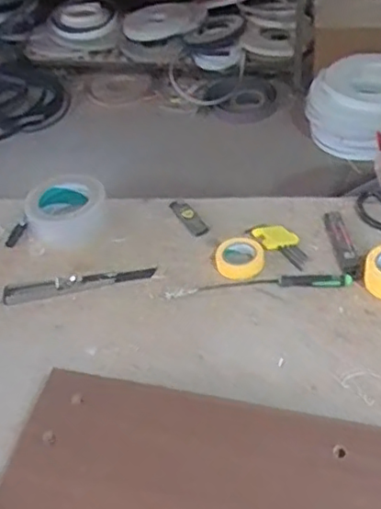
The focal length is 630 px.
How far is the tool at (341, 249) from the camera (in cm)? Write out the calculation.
Edge pixels: (327, 212), (356, 278)
Real span parallel to the image plane ≈ 9.5 cm
Apparent span = √((356 − 327)² + (278 − 212)²) = 72 px
Depth = focal length × real span / apparent span = 630 × 9.5 / 72 = 83.1 cm
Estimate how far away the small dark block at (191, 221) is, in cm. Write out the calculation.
Edge pixels: (175, 201), (203, 235)
Real span parallel to the image plane ≈ 6.3 cm
Apparent span = √((203 − 175)² + (235 − 201)²) = 44 px
Depth = focal length × real span / apparent span = 630 × 6.3 / 44 = 90.2 cm
